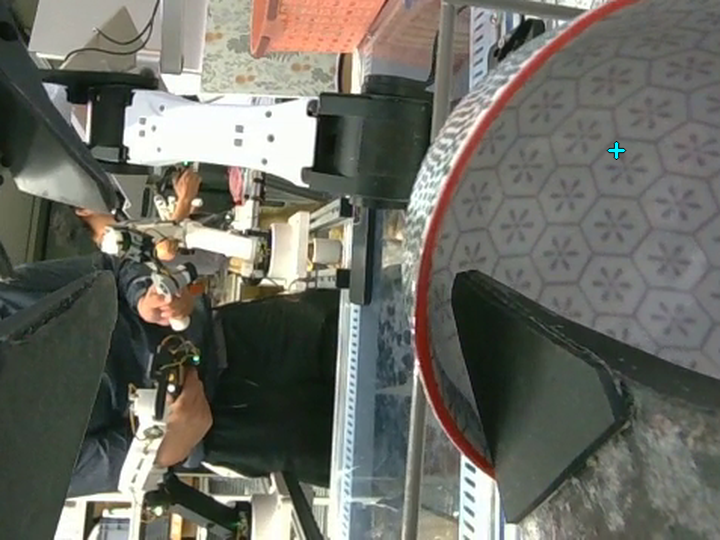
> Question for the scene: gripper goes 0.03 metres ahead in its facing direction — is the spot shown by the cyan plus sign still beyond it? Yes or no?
no
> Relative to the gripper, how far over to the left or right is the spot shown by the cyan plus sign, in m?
right: 0.079
